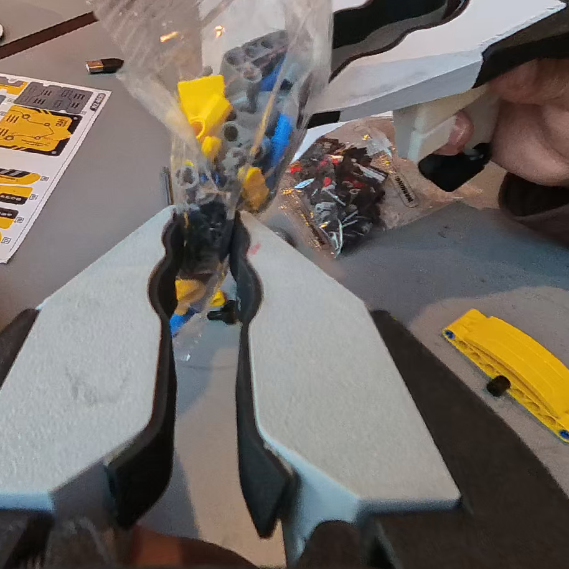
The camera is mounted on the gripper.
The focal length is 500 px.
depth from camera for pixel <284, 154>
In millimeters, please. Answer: 131
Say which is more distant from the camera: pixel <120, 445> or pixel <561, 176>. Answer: pixel <561, 176>
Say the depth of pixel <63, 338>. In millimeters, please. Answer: 83
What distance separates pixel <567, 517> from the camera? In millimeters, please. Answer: 70
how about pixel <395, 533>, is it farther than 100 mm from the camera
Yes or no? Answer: No
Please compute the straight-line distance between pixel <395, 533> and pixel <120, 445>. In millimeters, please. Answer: 37
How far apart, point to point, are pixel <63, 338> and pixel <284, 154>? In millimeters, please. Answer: 75
